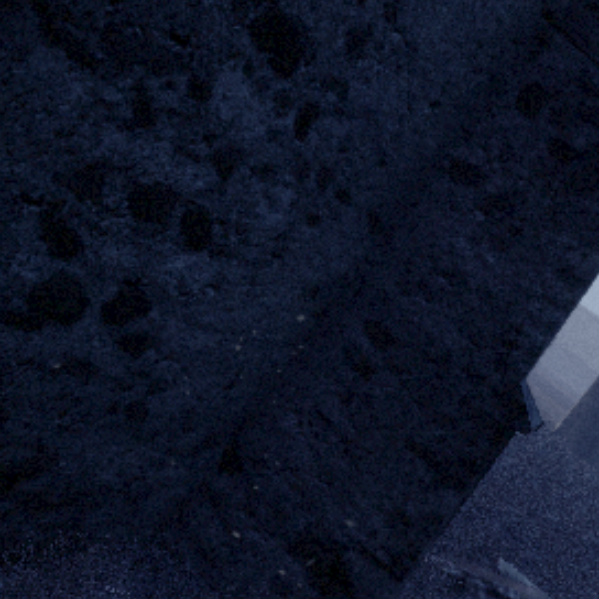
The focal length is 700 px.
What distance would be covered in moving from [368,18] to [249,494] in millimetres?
2603

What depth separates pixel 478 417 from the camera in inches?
143

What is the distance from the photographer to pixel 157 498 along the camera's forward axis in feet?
13.0

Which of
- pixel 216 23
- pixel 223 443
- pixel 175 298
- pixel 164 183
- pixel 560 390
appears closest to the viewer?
pixel 216 23

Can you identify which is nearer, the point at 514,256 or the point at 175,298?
the point at 175,298

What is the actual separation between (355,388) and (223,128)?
1.70 meters

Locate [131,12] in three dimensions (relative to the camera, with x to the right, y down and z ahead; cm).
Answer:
(-50, -89, 231)

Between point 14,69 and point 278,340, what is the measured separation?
197 cm

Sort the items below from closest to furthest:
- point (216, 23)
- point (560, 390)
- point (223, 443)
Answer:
point (216, 23)
point (223, 443)
point (560, 390)

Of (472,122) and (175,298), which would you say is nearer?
(175,298)

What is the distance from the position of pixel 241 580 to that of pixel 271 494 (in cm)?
53

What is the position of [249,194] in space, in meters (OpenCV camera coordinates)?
(-0.19, -0.44, 3.07)

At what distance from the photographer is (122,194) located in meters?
2.68

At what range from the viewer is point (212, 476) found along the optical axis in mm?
4152

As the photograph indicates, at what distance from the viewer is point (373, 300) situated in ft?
12.7

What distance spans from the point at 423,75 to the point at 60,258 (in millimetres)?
1819

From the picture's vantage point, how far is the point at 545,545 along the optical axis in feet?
31.5

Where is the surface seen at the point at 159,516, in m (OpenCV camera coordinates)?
(-0.75, 1.23, 4.08)

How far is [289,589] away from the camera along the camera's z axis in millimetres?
3958

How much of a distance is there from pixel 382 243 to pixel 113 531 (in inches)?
82.9

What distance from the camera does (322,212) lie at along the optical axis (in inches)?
135

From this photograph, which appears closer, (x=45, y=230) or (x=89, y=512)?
(x=45, y=230)

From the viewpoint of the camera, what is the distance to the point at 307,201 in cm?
332
